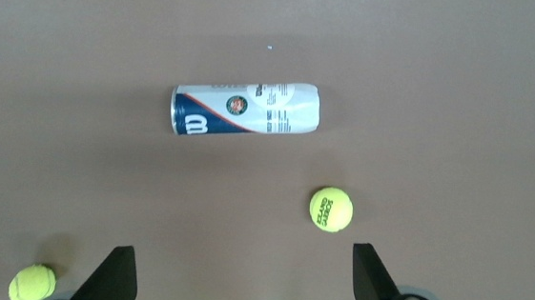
Prompt: what correction lines the end effector up with the can? horizontal and vertical
Give it in centimetres.
Response: 4.5 centimeters left, 2.8 centimeters up

Prompt: how far is the can in front of gripper along the direction its pointing
Give it in centimetres.
Response: 36.4 centimeters

